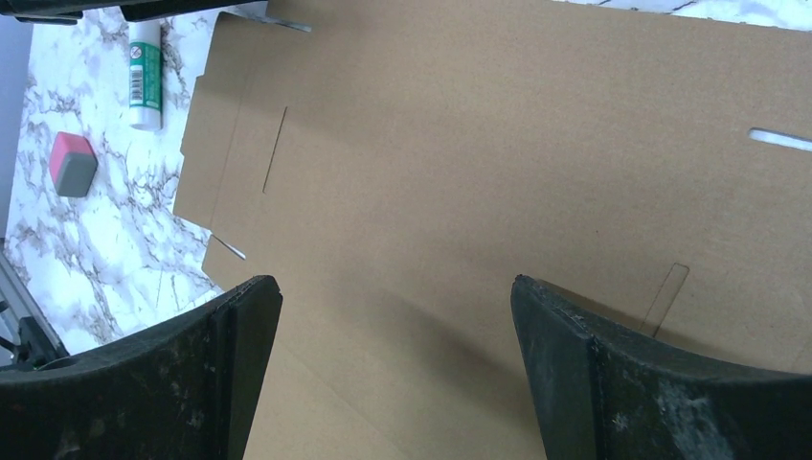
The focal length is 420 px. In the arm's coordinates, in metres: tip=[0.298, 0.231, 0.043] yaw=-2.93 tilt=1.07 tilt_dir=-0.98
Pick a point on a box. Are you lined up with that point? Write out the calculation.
Box: at (443, 146)
Going straight down, the gripper lands at: (436, 282)
Error right in the image ≈ 0.006 m
Error up in the image ≈ 0.057 m
Image right, in the arm's axes = (cos(yaw), sin(yaw)) = (cos(-2.93), sin(-2.93)) = (-0.978, -0.210)
Image up, in the arm's axes = (-sin(yaw), cos(yaw)) = (0.210, -0.978)
Move = error right * image right + error up * image up = 0.006 * (-0.978, -0.210) + 0.057 * (0.210, -0.978) = (0.006, -0.057) m
Target = tip + move = (0.298, 0.231) + (0.006, -0.057) = (0.304, 0.174) m
Distance to move = sqrt(0.006^2 + (-0.057)^2) = 0.057 m
Lined up (within 0.02 m)? 0.057 >= 0.02, so no
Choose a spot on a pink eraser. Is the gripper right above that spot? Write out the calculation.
Pink eraser: at (75, 163)
Going straight down, the gripper lands at: (436, 282)
Error right in the image ≈ -0.356 m
Error up in the image ≈ 0.101 m
Image right, in the arm's axes = (cos(yaw), sin(yaw)) = (cos(-2.93), sin(-2.93)) = (-0.978, -0.210)
Image up, in the arm's axes = (-sin(yaw), cos(yaw)) = (0.210, -0.978)
Move = error right * image right + error up * image up = -0.356 * (-0.978, -0.210) + 0.101 * (0.210, -0.978) = (0.369, -0.024) m
Target = tip + move = (0.298, 0.231) + (0.369, -0.024) = (0.667, 0.207) m
Distance to move = sqrt(0.369^2 + (-0.024)^2) = 0.370 m
Lined up (within 0.02 m)? 0.370 >= 0.02, so no
